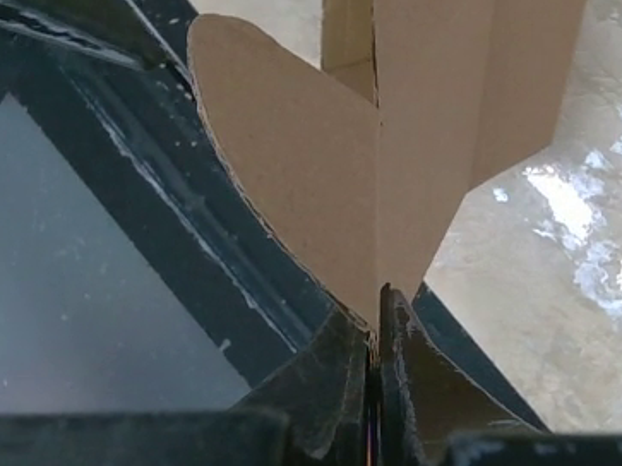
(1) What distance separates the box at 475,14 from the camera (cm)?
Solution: ~18.8 centimetres.
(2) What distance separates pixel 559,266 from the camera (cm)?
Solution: ~36.6 centimetres.
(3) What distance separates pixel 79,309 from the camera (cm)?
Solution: ~52.9 centimetres.
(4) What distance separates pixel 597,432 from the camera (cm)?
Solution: ~3.2 centimetres.
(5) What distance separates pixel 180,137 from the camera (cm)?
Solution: ~44.2 centimetres.
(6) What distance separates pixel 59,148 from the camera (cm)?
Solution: ~48.5 centimetres.
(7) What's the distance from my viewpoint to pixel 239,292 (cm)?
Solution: ~45.7 centimetres.
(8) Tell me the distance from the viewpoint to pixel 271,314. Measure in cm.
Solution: ~45.4 centimetres.
